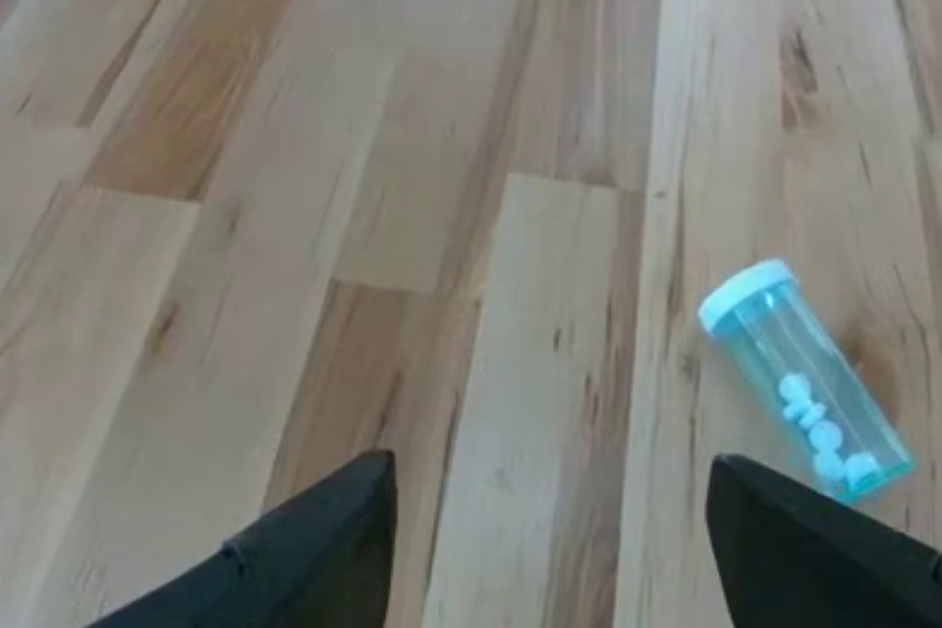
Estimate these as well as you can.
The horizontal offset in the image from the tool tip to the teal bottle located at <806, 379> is 7.0 cm to the right.
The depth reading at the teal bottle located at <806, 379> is 20.1 cm.
